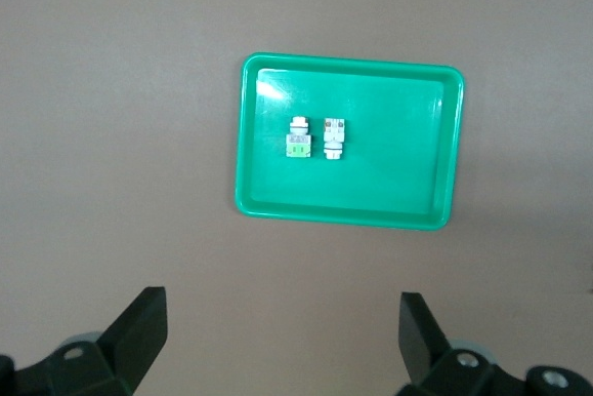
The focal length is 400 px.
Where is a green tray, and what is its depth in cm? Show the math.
Location: (418, 191)
Endpoints: (238, 133), (458, 150)
Span in pixels = √((458 - 238)² + (150 - 133)²) = 221 px
True span ≈ 34.1 cm
Distance from the camera = focal length × true span / span in pixels = 400 × 34.1 / 221 = 61.7 cm
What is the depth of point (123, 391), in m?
0.085
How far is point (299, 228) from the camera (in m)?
0.653
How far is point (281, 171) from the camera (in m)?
0.643
